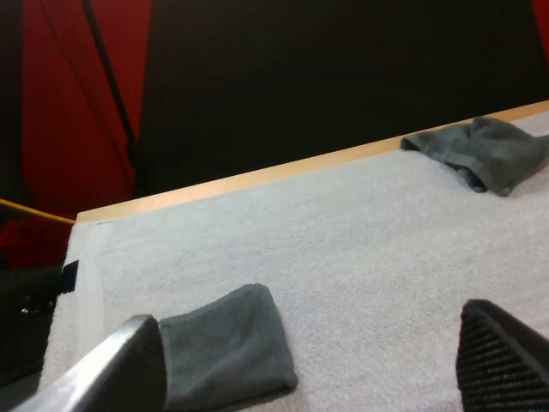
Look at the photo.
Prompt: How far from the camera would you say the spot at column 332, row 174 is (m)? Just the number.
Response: 0.890

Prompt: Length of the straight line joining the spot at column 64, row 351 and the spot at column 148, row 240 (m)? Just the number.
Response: 0.220

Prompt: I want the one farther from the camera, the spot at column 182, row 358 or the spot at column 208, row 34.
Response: spot at column 208, row 34

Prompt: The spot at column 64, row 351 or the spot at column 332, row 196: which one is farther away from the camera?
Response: spot at column 332, row 196

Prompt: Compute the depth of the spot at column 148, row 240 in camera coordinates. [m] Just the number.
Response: 0.809

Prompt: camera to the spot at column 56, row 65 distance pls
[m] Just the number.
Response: 1.281

